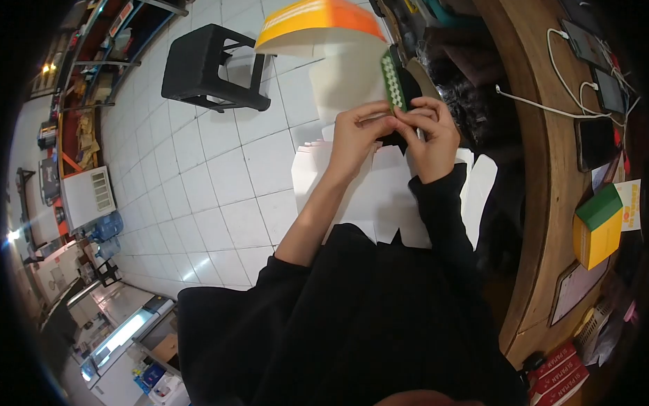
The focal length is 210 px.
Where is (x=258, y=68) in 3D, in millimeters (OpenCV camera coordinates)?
(-308, -618, 806)

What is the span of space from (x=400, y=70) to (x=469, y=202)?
702 mm

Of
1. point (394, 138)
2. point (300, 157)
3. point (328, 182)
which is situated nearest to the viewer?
point (328, 182)

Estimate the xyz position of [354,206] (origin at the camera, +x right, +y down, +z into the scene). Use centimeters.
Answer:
(5.1, 0.6, 36.3)

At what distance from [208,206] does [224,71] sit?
0.858m

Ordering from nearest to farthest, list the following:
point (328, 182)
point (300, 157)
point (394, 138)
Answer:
point (328, 182), point (394, 138), point (300, 157)

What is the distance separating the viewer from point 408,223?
343 mm

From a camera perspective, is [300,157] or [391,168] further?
[300,157]

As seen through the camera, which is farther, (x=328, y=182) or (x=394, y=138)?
(x=394, y=138)

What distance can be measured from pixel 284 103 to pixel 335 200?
0.879 meters

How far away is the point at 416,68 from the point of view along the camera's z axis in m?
0.492

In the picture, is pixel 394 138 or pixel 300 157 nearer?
pixel 394 138

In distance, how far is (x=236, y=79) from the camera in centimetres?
96.5

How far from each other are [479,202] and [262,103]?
101.9cm

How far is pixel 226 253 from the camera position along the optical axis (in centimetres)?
133.2

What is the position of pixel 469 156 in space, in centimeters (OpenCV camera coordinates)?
(20.3, -6.5, 24.4)

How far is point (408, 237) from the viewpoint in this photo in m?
0.350

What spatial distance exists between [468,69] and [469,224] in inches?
22.03

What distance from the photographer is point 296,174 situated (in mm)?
358

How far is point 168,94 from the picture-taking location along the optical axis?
1.954ft

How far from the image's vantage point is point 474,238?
0.284 metres

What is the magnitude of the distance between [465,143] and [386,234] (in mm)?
409

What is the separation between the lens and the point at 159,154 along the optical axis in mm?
1262
